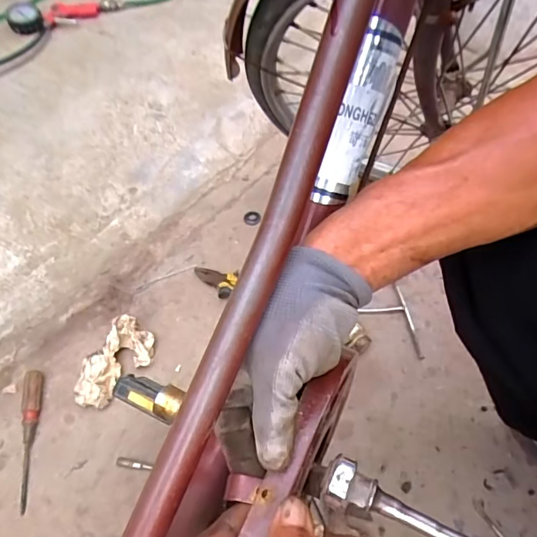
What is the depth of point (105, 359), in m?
0.703
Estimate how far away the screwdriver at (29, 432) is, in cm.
66.7
